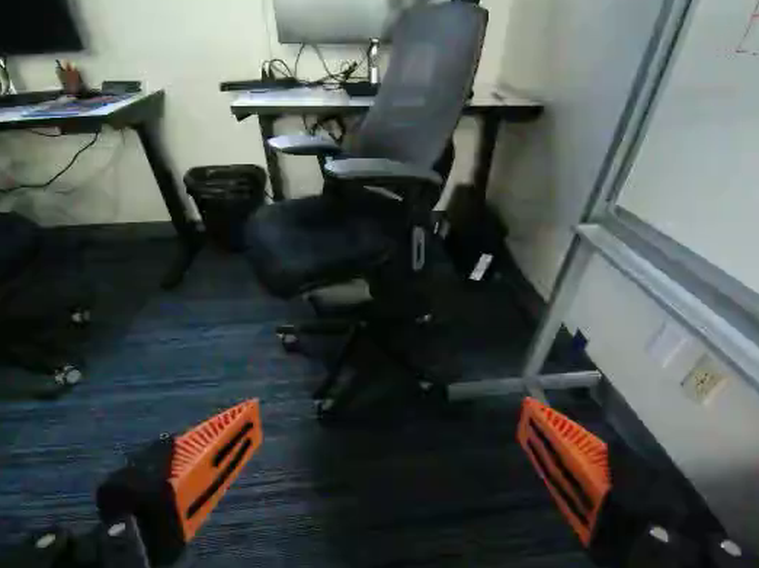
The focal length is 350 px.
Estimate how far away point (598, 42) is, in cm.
112.8
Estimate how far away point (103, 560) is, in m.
0.10
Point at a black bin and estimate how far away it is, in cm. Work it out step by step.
Location: (229, 192)
Edge pixels: (224, 166), (224, 247)
Apparent size = 247 - 166 = 81 px
Physical size ≈ 41.3 cm
Distance from the camera = focal length × physical size / apparent size = 350 × 41.3 / 81 = 178.5 cm
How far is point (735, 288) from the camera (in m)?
0.51
